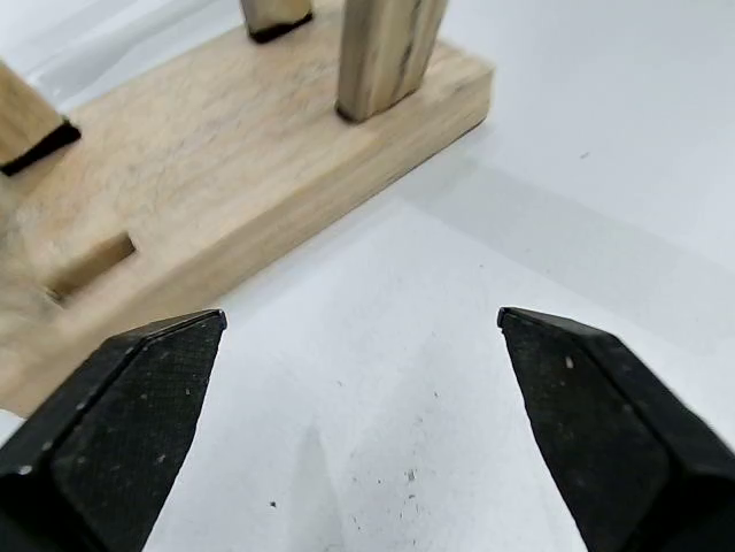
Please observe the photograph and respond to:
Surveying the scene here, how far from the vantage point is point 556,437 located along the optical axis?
7.3cm

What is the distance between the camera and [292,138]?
16.3cm

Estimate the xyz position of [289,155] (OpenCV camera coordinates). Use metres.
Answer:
(-0.034, -0.064, 0.157)

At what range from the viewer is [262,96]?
181 mm

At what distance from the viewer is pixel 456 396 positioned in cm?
12.8

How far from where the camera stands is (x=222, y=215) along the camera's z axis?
14.6cm

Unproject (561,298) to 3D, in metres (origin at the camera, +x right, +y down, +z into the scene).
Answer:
(0.079, 0.000, 0.141)

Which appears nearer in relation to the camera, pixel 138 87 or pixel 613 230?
pixel 613 230

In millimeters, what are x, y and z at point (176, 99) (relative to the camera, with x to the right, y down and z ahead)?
(-102, -107, 190)

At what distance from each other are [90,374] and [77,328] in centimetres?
8.9

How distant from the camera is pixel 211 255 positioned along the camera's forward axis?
0.142 metres

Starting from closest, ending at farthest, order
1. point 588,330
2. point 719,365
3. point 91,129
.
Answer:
point 588,330 < point 719,365 < point 91,129

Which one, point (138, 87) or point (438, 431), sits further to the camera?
point (138, 87)

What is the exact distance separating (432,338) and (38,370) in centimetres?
14.7

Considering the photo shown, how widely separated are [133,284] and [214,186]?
53 mm

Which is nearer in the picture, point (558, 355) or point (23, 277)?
point (558, 355)

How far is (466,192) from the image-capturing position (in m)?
0.170

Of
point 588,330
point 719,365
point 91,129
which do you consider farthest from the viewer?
point 91,129

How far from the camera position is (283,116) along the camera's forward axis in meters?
0.171

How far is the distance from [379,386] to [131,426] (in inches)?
3.40

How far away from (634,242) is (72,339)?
0.225m

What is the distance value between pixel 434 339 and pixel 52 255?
163mm

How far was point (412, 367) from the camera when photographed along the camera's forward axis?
0.443 feet
